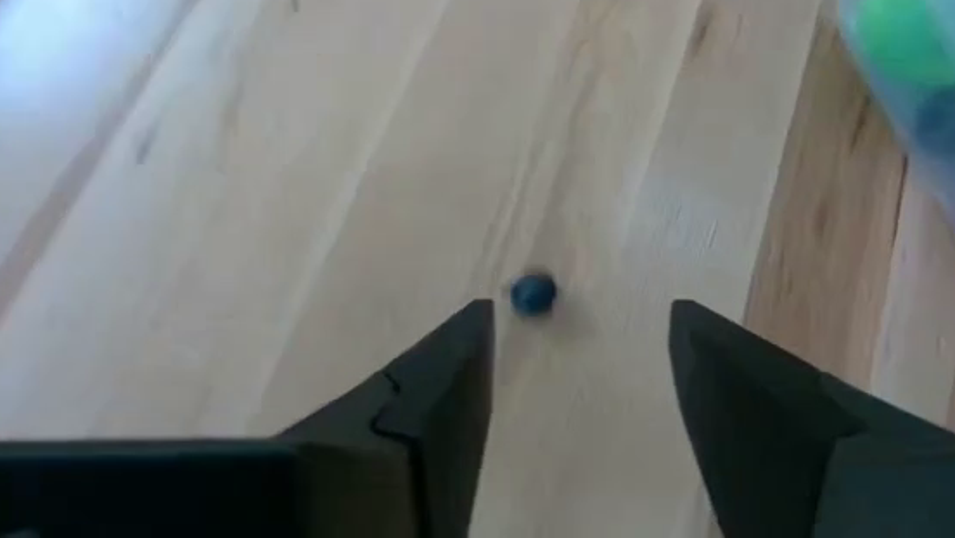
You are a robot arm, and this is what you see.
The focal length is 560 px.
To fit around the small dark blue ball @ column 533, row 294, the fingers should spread 0.6in.
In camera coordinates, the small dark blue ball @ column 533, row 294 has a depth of 6.9in.
